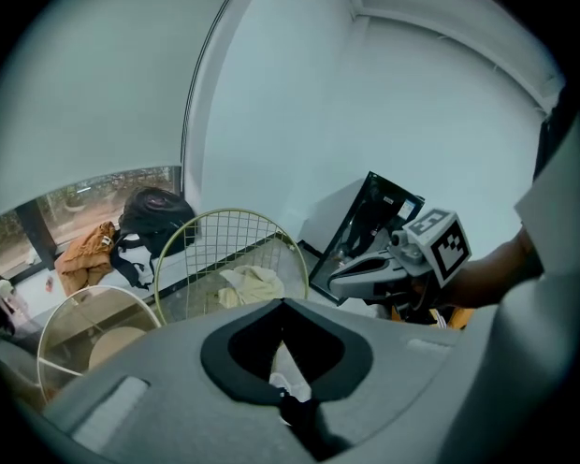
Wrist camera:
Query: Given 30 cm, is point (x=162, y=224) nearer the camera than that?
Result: nope
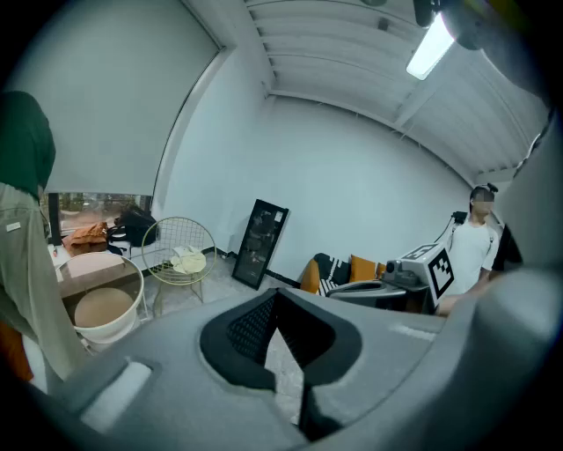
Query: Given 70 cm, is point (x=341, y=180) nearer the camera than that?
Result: nope
